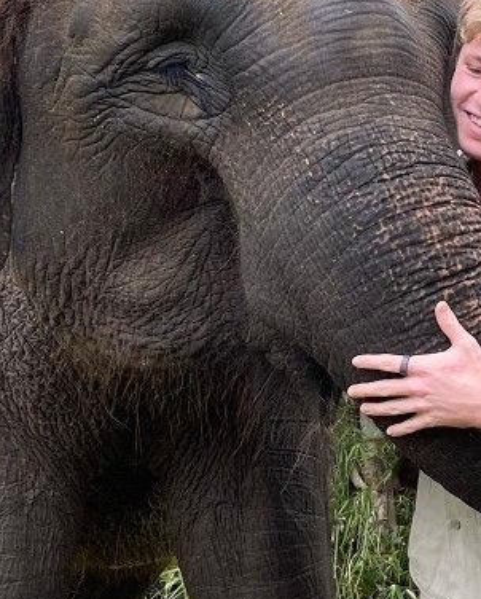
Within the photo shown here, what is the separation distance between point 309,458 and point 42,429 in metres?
0.54

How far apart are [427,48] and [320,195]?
32cm

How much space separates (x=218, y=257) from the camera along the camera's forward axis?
2.51 metres

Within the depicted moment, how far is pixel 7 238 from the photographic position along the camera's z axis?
2.74 metres

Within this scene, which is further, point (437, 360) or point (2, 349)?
point (2, 349)

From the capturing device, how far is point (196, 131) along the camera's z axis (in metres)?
2.44

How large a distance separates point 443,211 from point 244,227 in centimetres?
31

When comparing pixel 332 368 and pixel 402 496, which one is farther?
pixel 402 496

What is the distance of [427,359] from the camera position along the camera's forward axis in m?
2.17

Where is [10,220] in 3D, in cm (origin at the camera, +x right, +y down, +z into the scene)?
(-37, -13, 273)

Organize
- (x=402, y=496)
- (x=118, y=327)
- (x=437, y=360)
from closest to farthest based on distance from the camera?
(x=437, y=360), (x=118, y=327), (x=402, y=496)

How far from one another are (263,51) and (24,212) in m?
0.54

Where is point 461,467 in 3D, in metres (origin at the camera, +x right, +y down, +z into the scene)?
(0.30, 0.23, 2.29)

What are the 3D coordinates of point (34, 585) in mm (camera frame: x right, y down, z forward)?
(-355, 493, 2891)

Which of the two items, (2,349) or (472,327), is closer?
(472,327)

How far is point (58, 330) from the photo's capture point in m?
2.73

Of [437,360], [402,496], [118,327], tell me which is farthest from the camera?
[402,496]

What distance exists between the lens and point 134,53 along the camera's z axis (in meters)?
2.49

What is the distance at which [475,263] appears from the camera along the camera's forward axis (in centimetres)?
219

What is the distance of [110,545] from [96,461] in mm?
362

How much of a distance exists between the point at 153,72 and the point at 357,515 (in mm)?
4690

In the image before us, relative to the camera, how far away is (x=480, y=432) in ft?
7.37

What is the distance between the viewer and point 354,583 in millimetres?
6890
